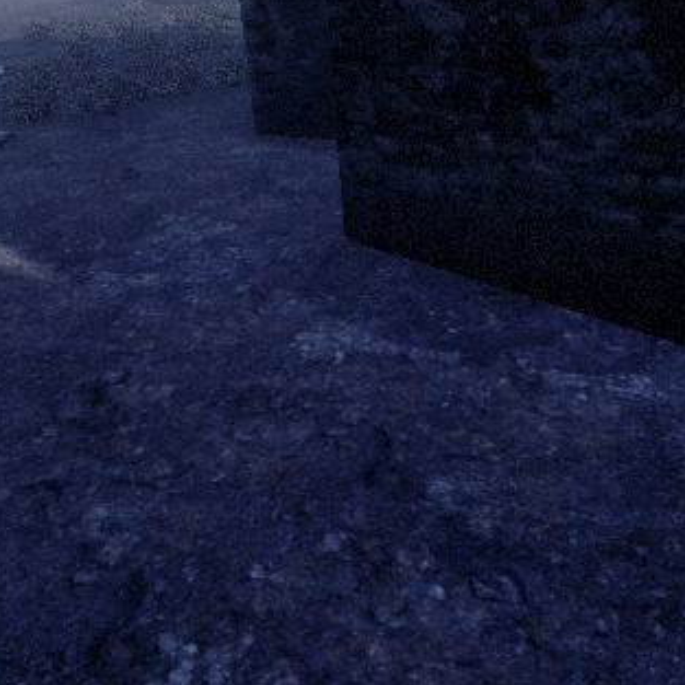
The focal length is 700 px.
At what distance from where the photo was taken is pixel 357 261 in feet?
16.5

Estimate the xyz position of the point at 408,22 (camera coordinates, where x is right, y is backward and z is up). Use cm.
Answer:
(36, -431, 171)

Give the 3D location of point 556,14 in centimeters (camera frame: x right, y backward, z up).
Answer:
(99, -361, 147)

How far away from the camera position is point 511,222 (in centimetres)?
421

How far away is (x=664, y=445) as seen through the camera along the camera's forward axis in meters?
2.92

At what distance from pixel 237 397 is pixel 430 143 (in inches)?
78.7

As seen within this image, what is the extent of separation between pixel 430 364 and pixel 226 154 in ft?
16.9

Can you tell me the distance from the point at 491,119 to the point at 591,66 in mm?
639

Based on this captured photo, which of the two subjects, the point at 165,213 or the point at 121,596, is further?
the point at 165,213

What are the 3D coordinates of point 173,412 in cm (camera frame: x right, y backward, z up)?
(-84, -347, -37)

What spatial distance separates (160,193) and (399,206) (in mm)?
2975

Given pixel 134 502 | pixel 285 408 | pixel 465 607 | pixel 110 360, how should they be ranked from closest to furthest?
pixel 465 607
pixel 134 502
pixel 285 408
pixel 110 360

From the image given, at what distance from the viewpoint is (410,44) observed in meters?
4.35

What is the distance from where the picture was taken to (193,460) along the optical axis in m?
3.09

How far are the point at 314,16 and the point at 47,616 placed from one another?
686cm

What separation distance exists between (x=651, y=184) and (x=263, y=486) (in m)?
2.31

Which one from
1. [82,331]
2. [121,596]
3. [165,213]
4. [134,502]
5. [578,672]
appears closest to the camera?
[578,672]

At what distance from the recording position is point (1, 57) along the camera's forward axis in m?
18.6

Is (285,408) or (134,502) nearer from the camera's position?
(134,502)

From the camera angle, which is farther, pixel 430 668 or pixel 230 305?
pixel 230 305

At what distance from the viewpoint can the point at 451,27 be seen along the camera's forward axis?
13.4 ft

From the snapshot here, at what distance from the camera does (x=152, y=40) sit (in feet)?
54.5

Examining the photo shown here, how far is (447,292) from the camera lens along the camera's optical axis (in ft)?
14.6
